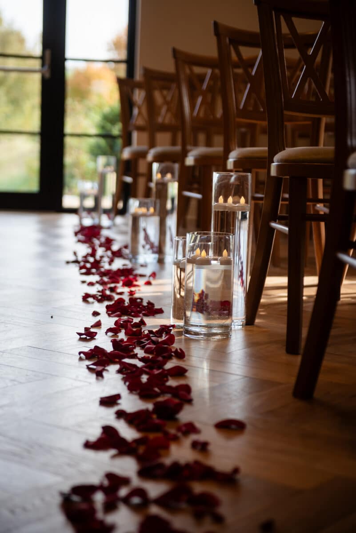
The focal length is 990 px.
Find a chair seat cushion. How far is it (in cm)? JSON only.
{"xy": [306, 155], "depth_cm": 236.0}
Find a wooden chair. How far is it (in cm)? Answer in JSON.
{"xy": [291, 157], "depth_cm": 237.8}
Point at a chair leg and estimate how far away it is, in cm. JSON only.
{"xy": [295, 263], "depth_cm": 239.7}
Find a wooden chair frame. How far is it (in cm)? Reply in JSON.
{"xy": [198, 123], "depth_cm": 424.8}
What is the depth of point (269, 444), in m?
1.874
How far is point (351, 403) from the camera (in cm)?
207.3
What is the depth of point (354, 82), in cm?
203.6
